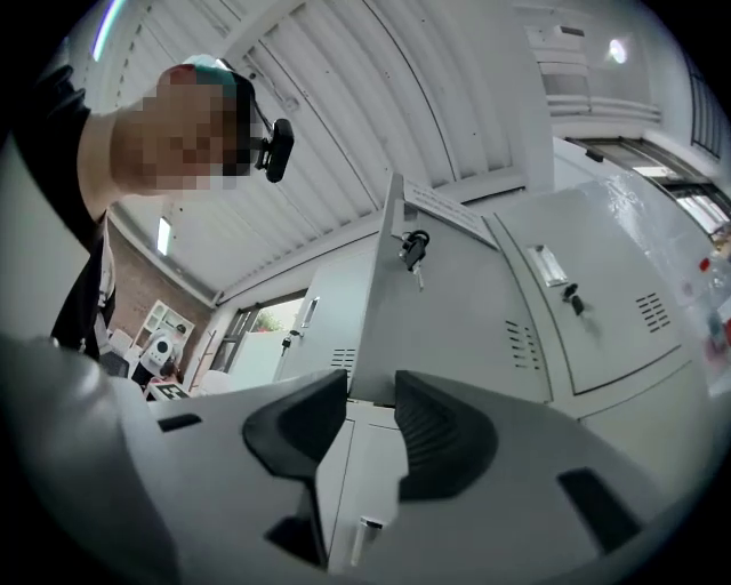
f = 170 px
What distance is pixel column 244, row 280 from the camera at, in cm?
285.1 cm
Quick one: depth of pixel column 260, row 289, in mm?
2499 mm
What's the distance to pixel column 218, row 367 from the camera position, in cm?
244.2 cm
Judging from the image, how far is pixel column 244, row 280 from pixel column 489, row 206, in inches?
146.5 in
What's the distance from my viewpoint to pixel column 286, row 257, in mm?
2155 mm
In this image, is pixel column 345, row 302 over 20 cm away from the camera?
yes
